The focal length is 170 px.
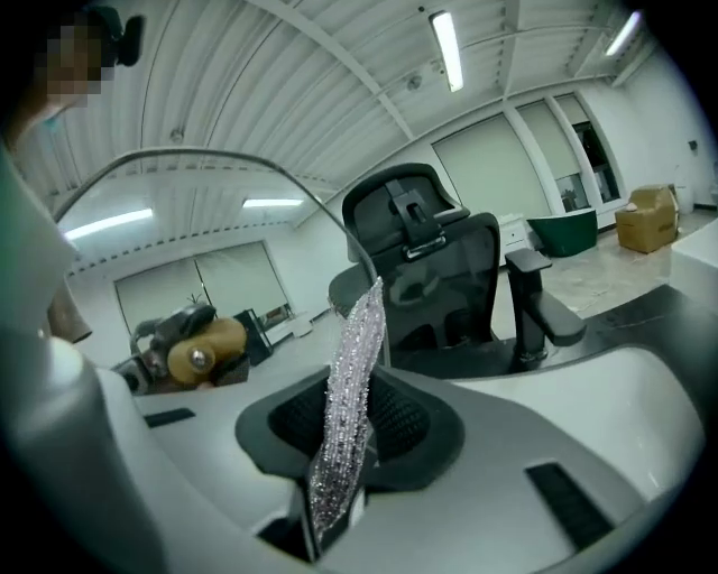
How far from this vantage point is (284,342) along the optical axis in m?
3.541

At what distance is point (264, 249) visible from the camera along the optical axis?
4075 millimetres

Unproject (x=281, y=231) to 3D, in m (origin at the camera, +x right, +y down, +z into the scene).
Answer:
(-2.071, -1.400, 4.253)

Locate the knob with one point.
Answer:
[198,353]

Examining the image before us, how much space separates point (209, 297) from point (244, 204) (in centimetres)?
218.1

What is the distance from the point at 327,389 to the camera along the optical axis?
0.086 meters

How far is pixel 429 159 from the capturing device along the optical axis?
252.6 cm

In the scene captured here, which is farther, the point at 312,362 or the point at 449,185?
the point at 449,185

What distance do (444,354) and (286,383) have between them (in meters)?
0.353

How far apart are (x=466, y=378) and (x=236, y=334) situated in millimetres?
339

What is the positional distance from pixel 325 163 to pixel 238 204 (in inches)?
69.22

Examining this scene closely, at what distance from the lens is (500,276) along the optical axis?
199.0cm

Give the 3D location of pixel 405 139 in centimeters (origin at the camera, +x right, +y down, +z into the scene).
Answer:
(87.1, -261.6, 247.5)

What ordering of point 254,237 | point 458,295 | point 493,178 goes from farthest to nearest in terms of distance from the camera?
1. point 254,237
2. point 493,178
3. point 458,295

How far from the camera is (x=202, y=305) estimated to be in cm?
9.8

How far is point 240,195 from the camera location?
2360 mm

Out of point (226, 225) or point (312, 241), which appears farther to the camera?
point (312, 241)

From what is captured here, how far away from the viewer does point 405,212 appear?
320 millimetres
